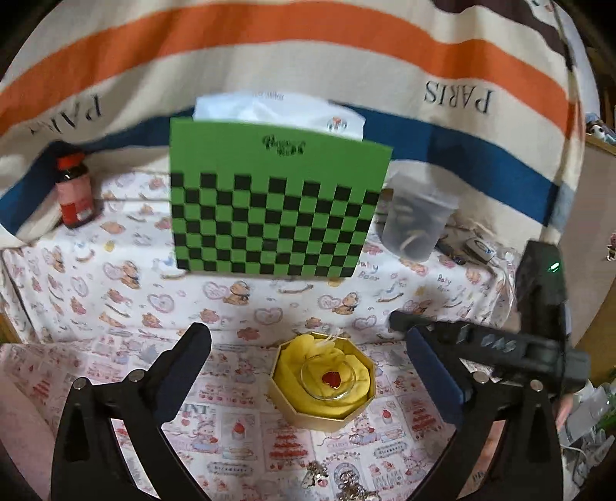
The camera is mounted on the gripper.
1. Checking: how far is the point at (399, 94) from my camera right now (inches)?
9.1 in
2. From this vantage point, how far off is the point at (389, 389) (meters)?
0.270 m
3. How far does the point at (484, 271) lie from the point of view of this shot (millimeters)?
319 mm
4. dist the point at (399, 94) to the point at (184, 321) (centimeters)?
39.3 cm
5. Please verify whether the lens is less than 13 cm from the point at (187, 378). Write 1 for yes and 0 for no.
1
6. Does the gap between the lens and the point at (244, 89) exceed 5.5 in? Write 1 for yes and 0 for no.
1
